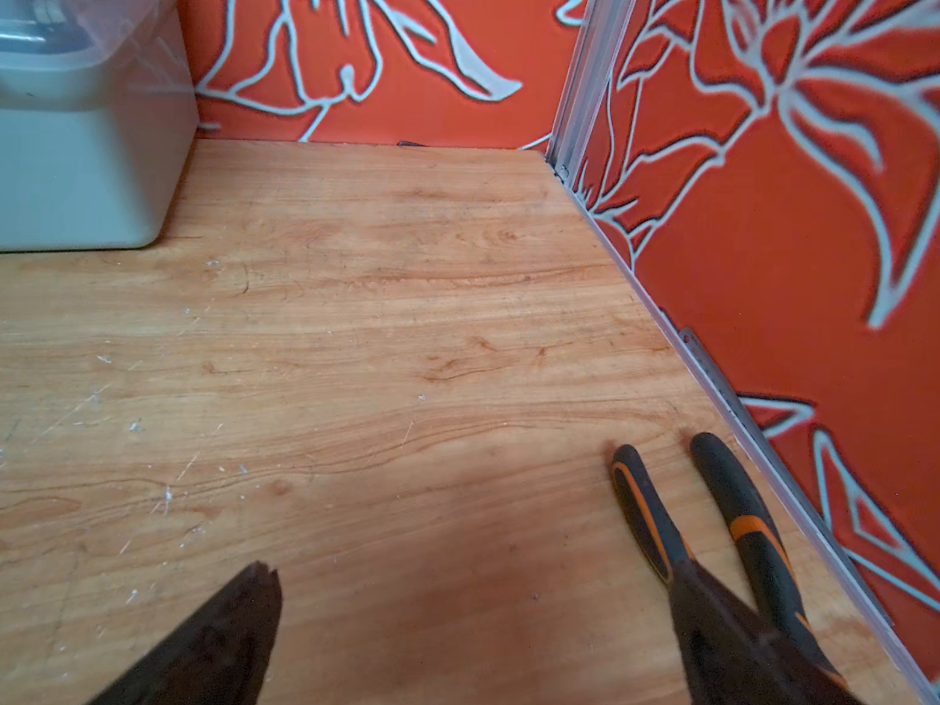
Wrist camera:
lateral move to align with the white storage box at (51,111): left by 21 centimetres
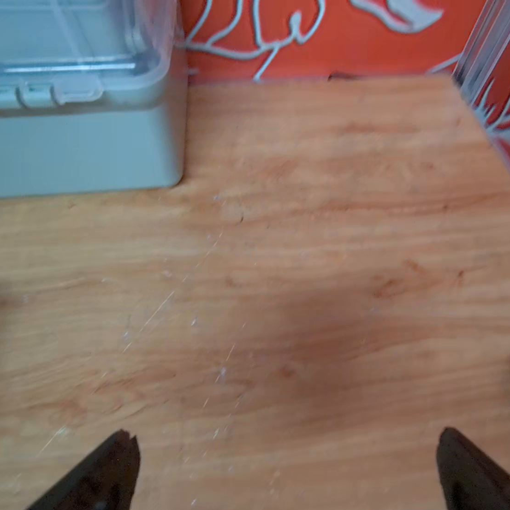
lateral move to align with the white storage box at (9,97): left by 17 centimetres
